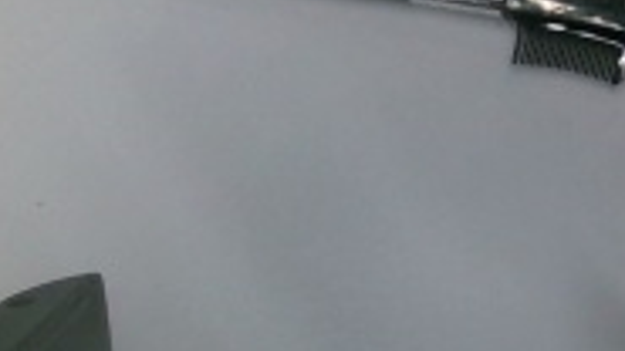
Depth reading at the spot at (346,268) in centimetres? Answer in a sentence.
The camera sees the spot at (346,268) at a depth of 16.4 cm.
What is the distance between the spot at (572,11) and the spot at (292,55), measured point to point in centimetres? Answer in a sentence.
The segment joining the spot at (572,11) and the spot at (292,55) has a length of 6.3 cm.
Please tell me the depth of the spot at (258,52) as seen from the camera. Answer in centimetres. Answer in a sentence.
The camera sees the spot at (258,52) at a depth of 17.6 cm.
The spot at (292,55) is how far from the camera in centimetres? Answer in a sentence.
The depth of the spot at (292,55) is 17.4 cm.
How far away does the spot at (592,8) sit from the point where this was shot in centimetres? Answer in a sentence.
The distance between the lens and the spot at (592,8) is 15.3 cm.
camera to the spot at (505,312) distance pls
Answer in centimetres. Answer in a sentence.
Relative to the camera, the spot at (505,312) sits at a depth of 15.3 cm.
What's the depth to the spot at (572,11) in centimetres? Answer in a sentence.
The range from the camera to the spot at (572,11) is 15.5 cm.
Depth of the spot at (353,325) from the viewer in centimetres? Answer in a sentence.
Relative to the camera, the spot at (353,325) sits at a depth of 16.1 cm.
